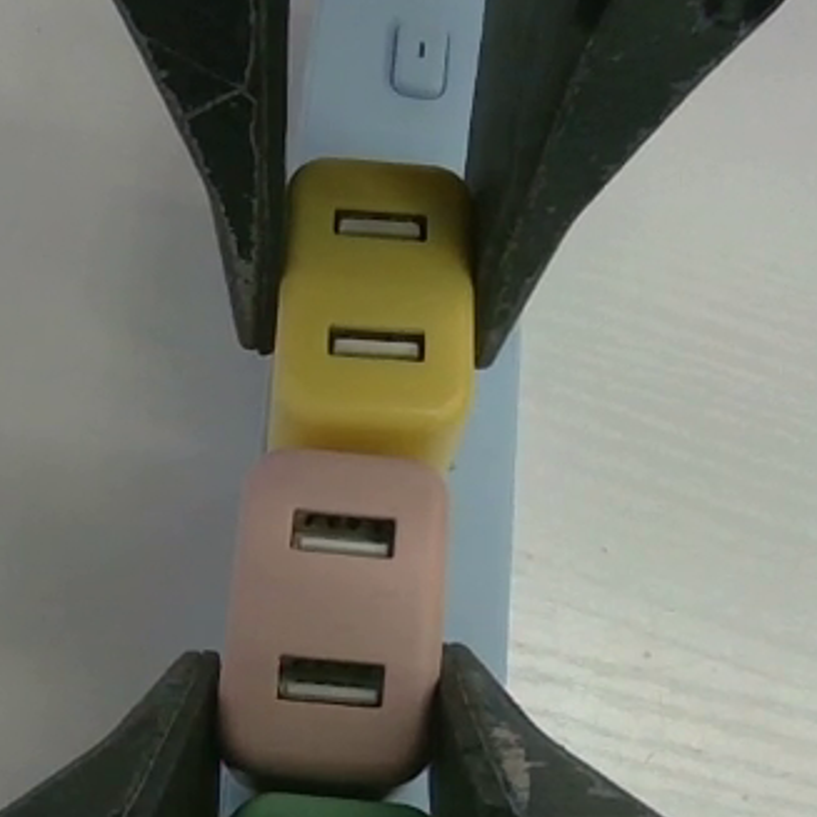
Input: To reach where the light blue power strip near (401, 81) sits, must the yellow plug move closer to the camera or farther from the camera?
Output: Farther
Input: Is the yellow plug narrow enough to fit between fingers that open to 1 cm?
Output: No
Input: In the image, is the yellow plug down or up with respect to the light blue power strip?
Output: Down
